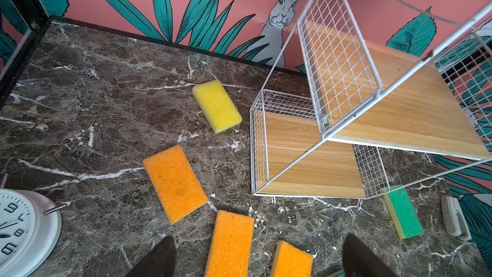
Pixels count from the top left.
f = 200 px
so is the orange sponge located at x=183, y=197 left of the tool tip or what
yes
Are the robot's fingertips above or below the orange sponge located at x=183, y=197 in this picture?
below
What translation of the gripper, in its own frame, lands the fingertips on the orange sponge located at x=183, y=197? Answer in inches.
left: 5.2; down: 6.6; forward: 8.0
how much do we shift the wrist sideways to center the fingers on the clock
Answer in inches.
left: 10.9
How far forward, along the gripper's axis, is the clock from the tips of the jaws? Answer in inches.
3.6
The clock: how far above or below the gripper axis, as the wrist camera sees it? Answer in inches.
down: 5.3
